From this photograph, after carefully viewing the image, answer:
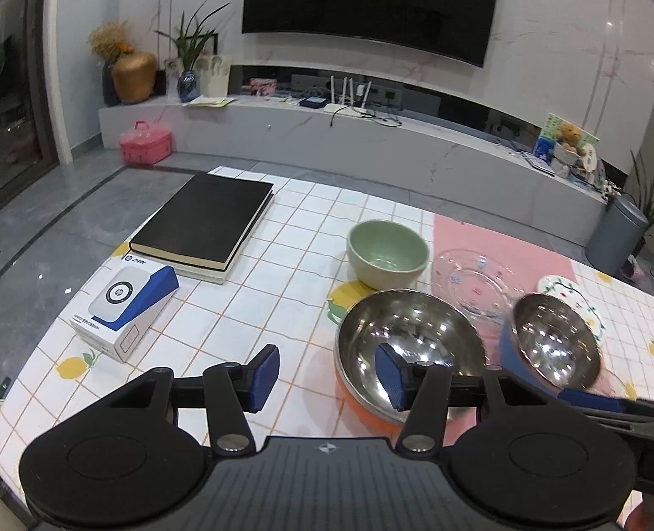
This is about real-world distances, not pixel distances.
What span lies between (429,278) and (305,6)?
151.4cm

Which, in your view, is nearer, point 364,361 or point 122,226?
point 364,361

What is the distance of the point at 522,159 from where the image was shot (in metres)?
1.35

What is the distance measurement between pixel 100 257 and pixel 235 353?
1004mm

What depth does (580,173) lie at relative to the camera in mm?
1275

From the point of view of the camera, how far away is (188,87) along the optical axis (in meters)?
1.45

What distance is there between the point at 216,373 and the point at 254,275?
11.45 inches

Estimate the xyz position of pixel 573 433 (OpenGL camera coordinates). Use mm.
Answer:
(57, -38, -48)

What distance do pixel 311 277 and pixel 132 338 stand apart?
22.0 cm

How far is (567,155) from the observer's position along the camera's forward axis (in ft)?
4.07

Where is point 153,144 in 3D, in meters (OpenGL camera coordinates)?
(-0.957, 0.678, -1.472)

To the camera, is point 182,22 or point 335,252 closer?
point 335,252

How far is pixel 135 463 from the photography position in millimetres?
44

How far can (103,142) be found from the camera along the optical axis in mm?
1705

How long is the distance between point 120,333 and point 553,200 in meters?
1.78

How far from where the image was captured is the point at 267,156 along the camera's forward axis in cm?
156.5

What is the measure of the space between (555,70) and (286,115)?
1.46m

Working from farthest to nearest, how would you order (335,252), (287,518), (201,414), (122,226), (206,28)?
(206,28)
(122,226)
(335,252)
(201,414)
(287,518)

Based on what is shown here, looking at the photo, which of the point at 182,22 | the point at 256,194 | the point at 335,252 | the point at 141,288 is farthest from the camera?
the point at 182,22

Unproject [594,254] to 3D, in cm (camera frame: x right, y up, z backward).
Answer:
(147.0, 7.5, -127.1)

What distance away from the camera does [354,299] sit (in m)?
0.36

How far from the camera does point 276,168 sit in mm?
1543
